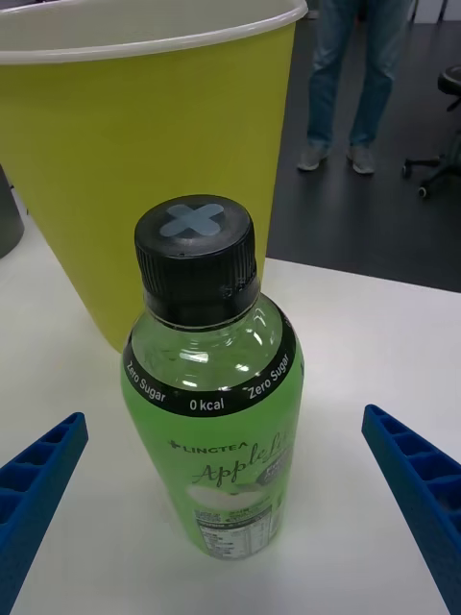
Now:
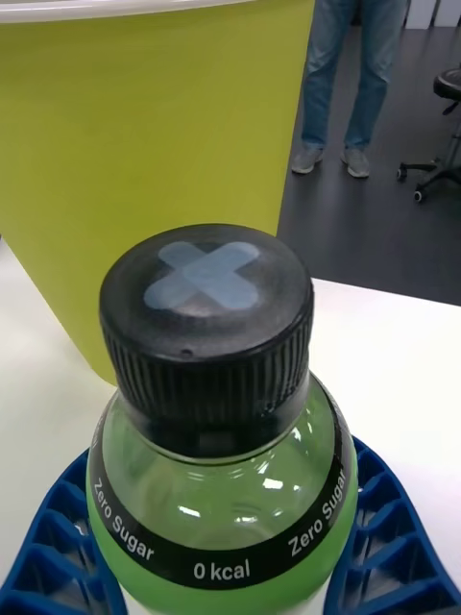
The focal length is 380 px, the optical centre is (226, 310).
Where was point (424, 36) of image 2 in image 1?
[432, 31]
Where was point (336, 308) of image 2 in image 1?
[328, 294]
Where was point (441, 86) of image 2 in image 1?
[445, 82]
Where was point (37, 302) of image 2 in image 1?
[58, 288]
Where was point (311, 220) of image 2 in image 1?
[316, 216]
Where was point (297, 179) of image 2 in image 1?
[302, 176]
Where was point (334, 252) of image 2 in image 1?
[338, 247]
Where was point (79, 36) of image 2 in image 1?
[109, 69]
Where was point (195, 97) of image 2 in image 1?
[197, 112]
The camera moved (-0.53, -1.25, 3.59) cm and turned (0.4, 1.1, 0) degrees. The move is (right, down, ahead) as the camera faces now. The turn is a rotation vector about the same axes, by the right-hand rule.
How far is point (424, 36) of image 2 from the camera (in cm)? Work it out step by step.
In image 1: (432, 31)
Lens distortion: too large to triangulate
Depth by eye: about 439.7 cm
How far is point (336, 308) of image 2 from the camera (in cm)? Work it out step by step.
In image 1: (328, 294)
Lens distortion: small
Corrected for the turn = (328, 294) rotated by (-0.4, -1.1, 0) degrees = (320, 297)
Disparity in x = 320 - 336 = -16 px
Pixels from centre = 320 - 226 = 94 px
Depth = (focal length * move right - pixels from centre * move ahead) / disparity = (380 * (-0.53) - 94 * 3.59) / (-16) = (-201.4 - 337.46) / (-16) = -538.86 / (-16) = 33.7 cm
